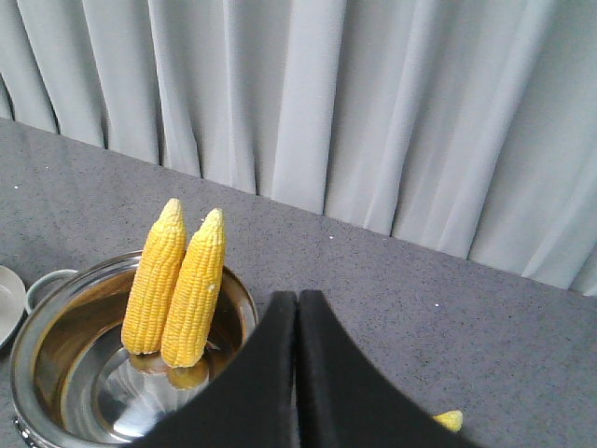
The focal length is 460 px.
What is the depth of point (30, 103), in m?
0.949
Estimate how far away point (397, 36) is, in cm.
59.7
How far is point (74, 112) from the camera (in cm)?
91.1
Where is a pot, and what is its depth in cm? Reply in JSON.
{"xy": [86, 394], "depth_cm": 47.1}
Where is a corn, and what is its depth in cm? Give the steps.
Pixel: (162, 256)
Endpoints: (136, 354), (176, 199)
Span in pixels = √((176 - 136)² + (354 - 199)²) = 160 px
Physical span ≈ 17.7 cm
Depth = focal length · physical span / span in pixels = 460 · 17.7 / 160 = 50.9 cm
